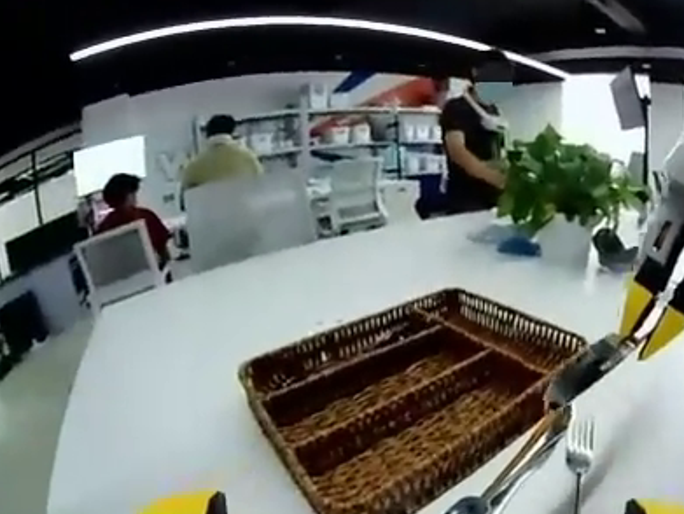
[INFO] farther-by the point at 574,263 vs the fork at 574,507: 54.3 cm
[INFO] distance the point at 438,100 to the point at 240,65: 294.7 cm
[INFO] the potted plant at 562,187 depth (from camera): 67.9 cm
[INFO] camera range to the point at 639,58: 313.3 cm
